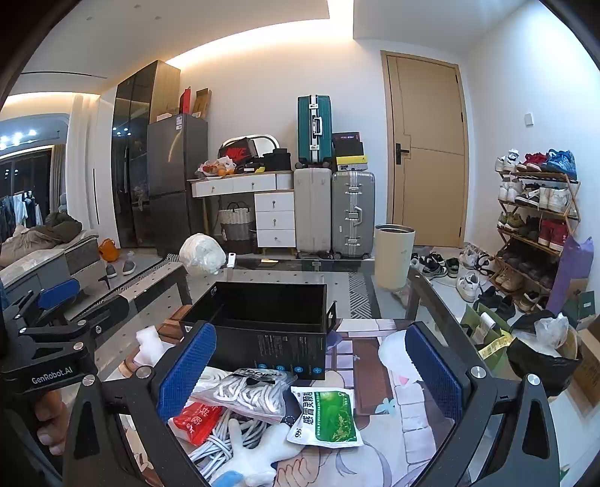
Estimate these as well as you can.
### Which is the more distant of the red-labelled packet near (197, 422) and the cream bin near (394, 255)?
The cream bin.

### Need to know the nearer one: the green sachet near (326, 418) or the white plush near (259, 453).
The white plush.

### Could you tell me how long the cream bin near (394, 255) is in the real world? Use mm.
140 mm.

